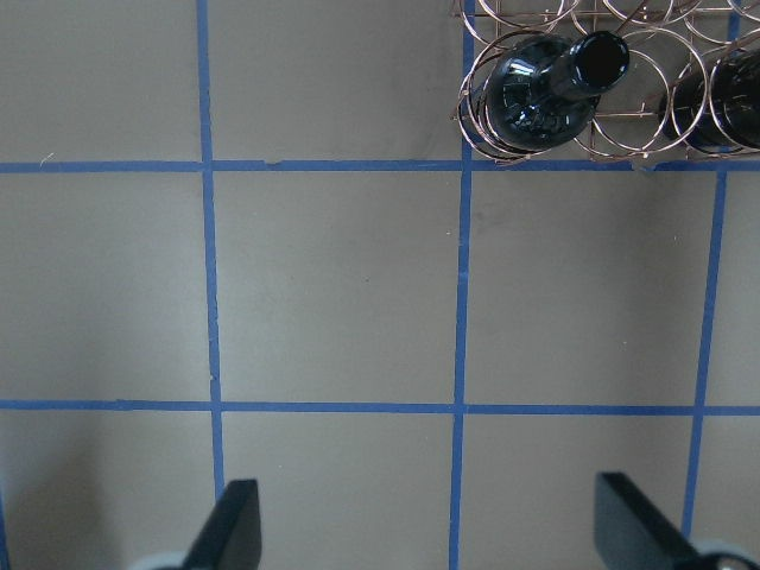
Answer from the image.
Prompt: For this image, determine the depth of the bottle at <544, 86>. Report lengths in cm.
Response: It's 31.9 centimetres away.

Prompt: Which way in the onboard image, up or down, gets the tool pointing at the bottle at <544, 86>?
Response: Camera frame says up.

Prompt: Is the gripper currently to the right of the bottle at <544, 86>, so that it must move left? Reply YES or NO.
Response: NO

